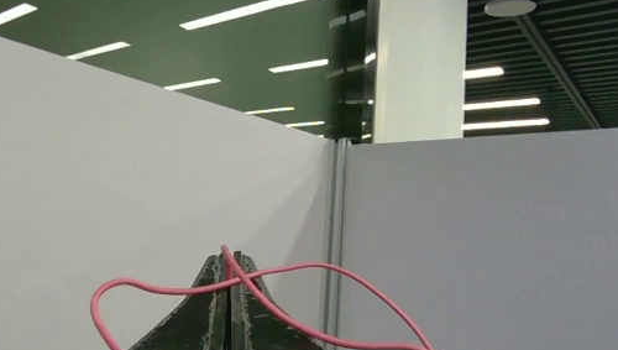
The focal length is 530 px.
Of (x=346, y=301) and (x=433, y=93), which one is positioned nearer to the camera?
(x=346, y=301)

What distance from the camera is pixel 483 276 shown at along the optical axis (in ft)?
2.90

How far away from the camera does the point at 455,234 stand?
0.92m

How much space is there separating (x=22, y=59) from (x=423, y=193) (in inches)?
26.45

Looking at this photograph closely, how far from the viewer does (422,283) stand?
0.94 metres

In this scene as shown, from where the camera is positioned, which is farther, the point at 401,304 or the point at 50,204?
the point at 401,304

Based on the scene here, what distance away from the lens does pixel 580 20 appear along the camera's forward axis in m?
3.33

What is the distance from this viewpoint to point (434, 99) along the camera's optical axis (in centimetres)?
194.9

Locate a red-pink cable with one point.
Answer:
(349, 281)

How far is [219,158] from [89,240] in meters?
0.25

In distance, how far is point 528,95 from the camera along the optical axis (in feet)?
15.06

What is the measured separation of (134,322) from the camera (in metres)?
0.65

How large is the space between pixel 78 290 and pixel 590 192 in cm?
72.5

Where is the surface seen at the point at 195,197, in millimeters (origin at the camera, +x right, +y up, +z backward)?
(-164, -32, -751)

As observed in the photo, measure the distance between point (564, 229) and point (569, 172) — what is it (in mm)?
86

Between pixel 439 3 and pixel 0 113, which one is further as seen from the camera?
pixel 439 3

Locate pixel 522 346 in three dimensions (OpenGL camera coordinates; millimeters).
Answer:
(318, -261, -840)

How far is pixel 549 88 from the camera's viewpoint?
14.651ft
